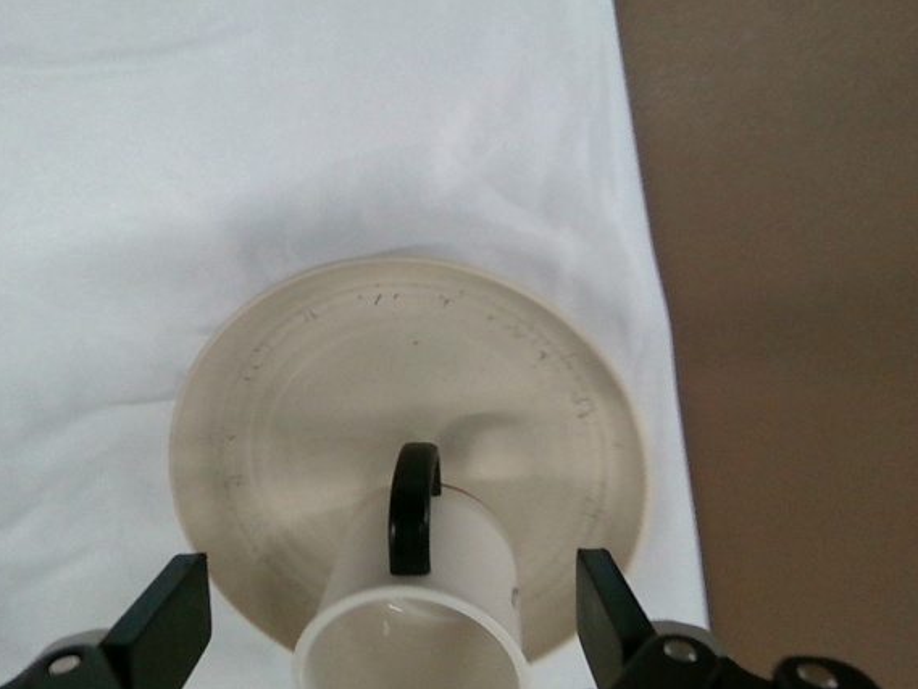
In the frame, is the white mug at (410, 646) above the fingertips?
no

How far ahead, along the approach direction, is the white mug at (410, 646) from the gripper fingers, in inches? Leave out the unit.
5.7

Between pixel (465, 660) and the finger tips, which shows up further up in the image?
the finger tips

